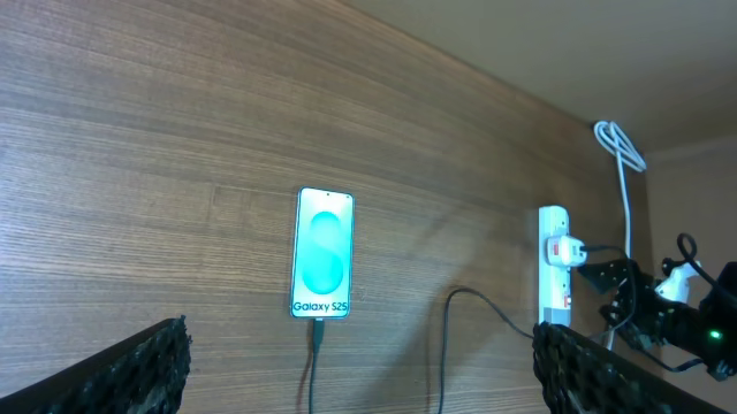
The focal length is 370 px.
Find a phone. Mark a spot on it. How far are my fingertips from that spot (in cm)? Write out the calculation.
Where the fingertips would meet: at (365, 339), depth ≈ 9.5 cm
Phone: at (324, 231), depth ≈ 43.4 cm
Forward = object depth - fingertip depth = 43.4 - 9.5 = 33.9 cm
Right of the fingertips ≈ -5.1 cm
Down from the fingertips ≈ -0.6 cm
Total distance = √(forward² + right² + down²) = √(33.9² + (-5.1)² + (-0.6)²) = 34.3 cm
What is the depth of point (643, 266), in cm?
82.9
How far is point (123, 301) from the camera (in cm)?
33.1
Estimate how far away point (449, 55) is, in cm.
60.2
